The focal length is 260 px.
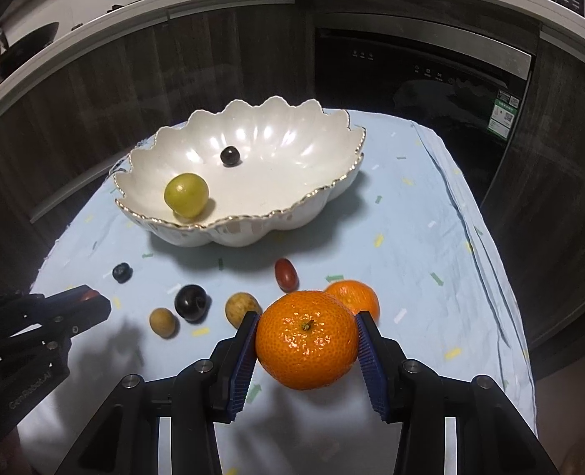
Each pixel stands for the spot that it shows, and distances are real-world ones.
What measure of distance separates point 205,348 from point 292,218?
0.119 meters

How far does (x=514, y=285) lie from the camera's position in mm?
380

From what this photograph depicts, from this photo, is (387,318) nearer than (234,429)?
No

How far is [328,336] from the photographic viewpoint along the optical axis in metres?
0.090

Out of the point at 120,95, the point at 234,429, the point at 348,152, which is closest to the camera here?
the point at 234,429

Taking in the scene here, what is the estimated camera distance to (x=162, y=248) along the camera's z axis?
0.247 meters

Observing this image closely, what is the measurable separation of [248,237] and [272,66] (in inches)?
26.30

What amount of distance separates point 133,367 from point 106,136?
2.040ft

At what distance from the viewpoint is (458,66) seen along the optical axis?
0.311 metres

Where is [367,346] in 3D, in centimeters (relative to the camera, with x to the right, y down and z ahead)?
(2.7, 4.0, 8.5)

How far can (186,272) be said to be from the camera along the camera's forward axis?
0.224 m

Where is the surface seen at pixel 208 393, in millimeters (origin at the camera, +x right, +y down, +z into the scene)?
(-25, 45, 62)

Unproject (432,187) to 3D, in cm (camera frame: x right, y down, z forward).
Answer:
(17.1, -6.4, 27.9)

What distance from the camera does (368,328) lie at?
94 millimetres

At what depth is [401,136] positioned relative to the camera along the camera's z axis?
366 millimetres

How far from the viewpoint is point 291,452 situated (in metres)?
0.117

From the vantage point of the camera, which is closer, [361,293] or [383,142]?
[361,293]

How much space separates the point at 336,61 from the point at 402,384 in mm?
734

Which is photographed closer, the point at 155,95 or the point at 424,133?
the point at 424,133

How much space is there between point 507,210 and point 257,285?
1.515ft

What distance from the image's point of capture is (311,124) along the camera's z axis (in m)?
0.326

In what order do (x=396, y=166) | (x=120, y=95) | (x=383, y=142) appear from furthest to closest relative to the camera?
(x=120, y=95) > (x=383, y=142) > (x=396, y=166)

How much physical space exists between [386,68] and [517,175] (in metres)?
0.357
